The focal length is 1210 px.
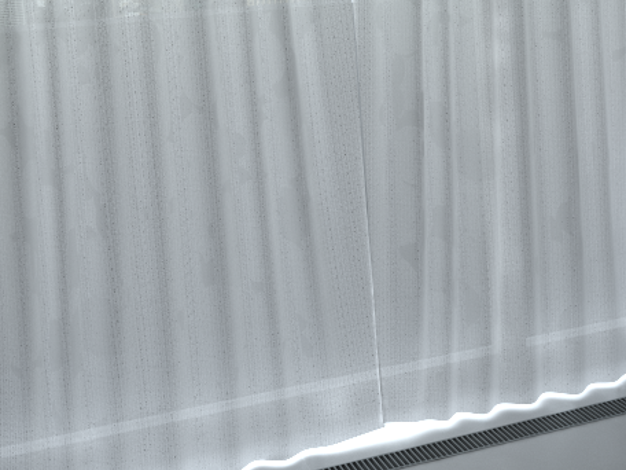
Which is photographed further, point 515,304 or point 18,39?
point 515,304

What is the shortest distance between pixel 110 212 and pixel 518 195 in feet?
4.03

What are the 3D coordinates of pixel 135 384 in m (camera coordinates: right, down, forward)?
(-0.48, 0.40, 3.52)

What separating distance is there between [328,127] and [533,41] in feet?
2.34

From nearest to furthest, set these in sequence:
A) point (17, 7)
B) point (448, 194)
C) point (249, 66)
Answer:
1. point (17, 7)
2. point (249, 66)
3. point (448, 194)

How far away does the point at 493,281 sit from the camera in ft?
12.2

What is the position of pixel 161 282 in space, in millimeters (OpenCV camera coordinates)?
(-411, 124, 3446)

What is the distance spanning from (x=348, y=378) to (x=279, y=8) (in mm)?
1120

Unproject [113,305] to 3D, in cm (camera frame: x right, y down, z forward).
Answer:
(-53, 18, 341)

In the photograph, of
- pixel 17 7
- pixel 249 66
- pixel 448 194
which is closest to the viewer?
pixel 17 7

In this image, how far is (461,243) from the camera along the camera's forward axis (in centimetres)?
374

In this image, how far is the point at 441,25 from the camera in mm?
3520

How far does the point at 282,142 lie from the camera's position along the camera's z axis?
3473 mm

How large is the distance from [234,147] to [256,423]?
2.66ft

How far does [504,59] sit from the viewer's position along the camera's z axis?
3633mm

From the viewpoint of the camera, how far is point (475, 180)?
12.0ft

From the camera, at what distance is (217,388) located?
11.7 feet

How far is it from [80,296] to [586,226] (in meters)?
1.57

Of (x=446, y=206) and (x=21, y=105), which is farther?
(x=446, y=206)

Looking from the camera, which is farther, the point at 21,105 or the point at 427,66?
the point at 427,66

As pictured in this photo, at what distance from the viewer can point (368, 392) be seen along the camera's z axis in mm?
3721

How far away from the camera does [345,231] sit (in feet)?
11.8

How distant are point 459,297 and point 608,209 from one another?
561 mm
